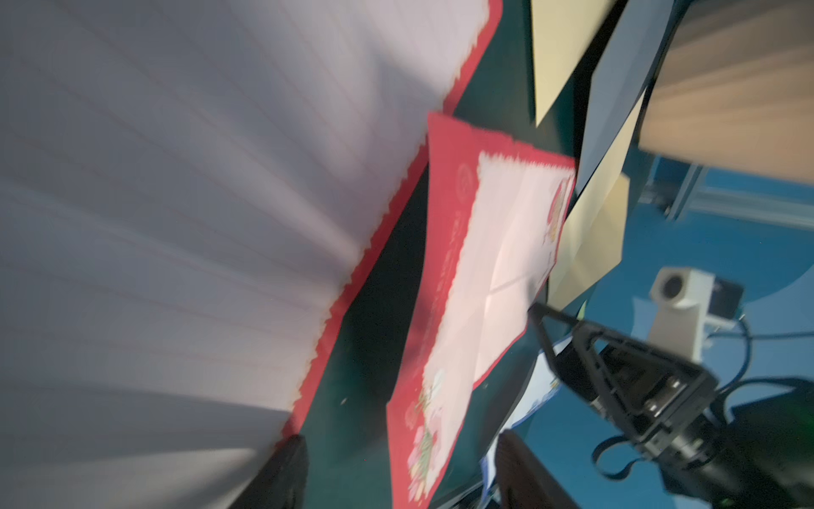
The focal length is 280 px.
The axial distance from the jaws to the paper seen at (x=566, y=23) is 117 mm.
To bring the tool in line with the paper seen at (x=566, y=23), nudge it right.
In the wrist camera frame, the gripper points at the paper seen at (x=566, y=23) by going up.
